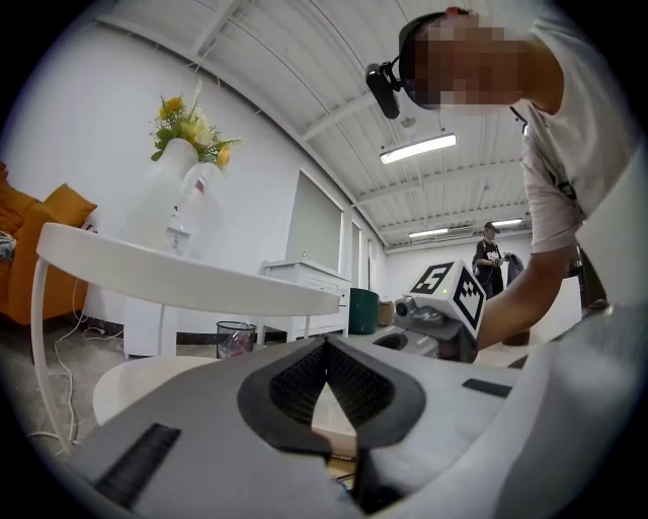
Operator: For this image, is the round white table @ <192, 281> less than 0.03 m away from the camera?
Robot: no
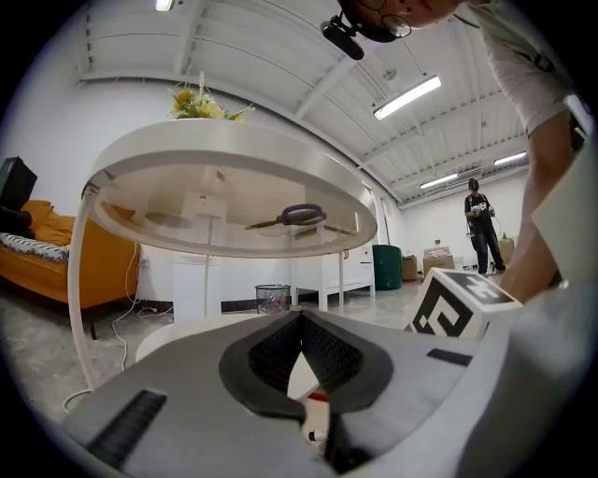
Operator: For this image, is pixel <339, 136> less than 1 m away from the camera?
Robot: no
